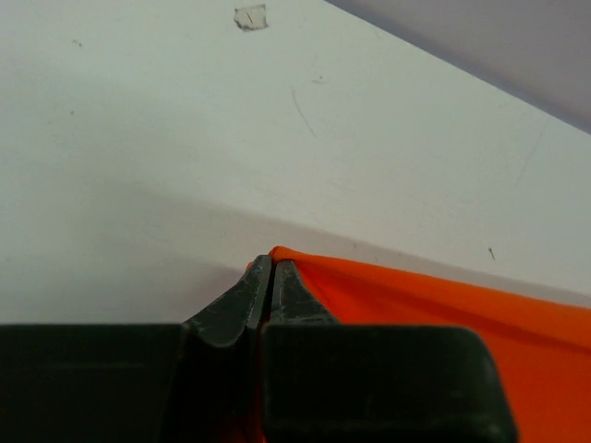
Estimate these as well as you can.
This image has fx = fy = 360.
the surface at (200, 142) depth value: 24 cm
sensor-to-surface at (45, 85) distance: 22 cm
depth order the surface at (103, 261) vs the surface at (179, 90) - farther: the surface at (179, 90)
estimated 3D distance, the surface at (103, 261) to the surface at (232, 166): 10 cm
